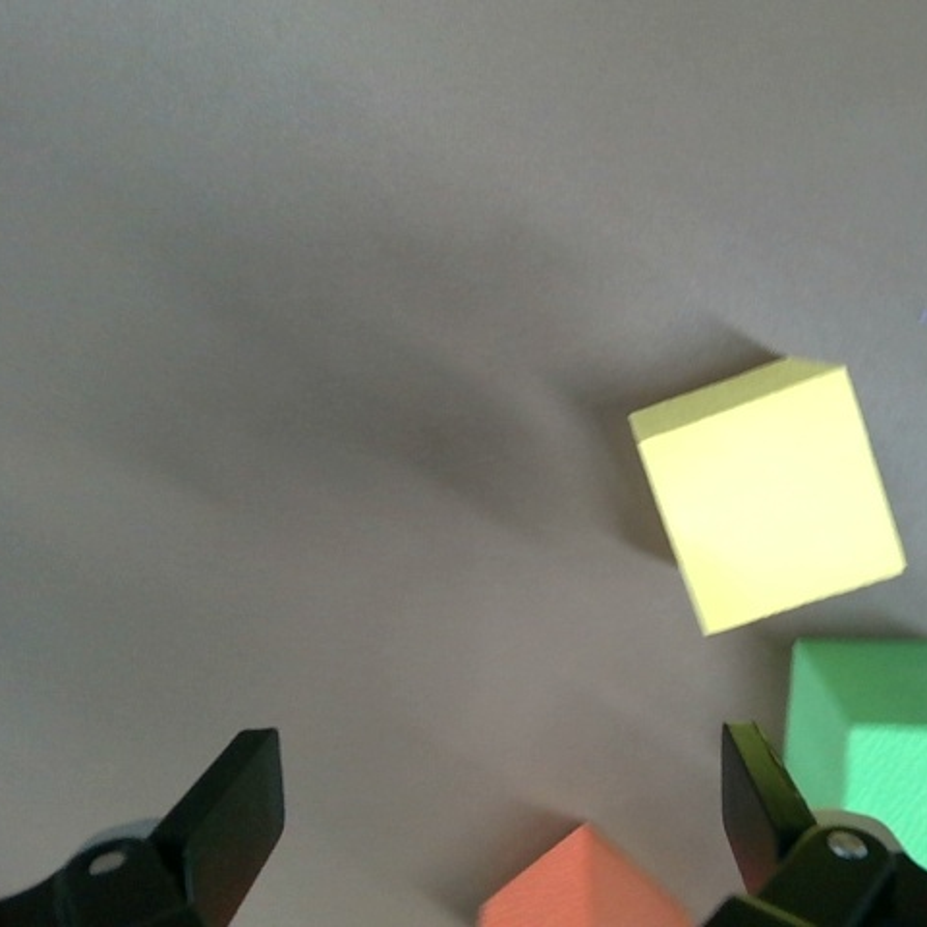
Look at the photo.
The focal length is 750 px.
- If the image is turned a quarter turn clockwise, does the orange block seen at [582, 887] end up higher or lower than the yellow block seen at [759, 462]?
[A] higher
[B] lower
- A
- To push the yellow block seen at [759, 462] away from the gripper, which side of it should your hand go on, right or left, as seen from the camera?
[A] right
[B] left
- B
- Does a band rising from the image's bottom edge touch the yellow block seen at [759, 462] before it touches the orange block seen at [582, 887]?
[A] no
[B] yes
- A
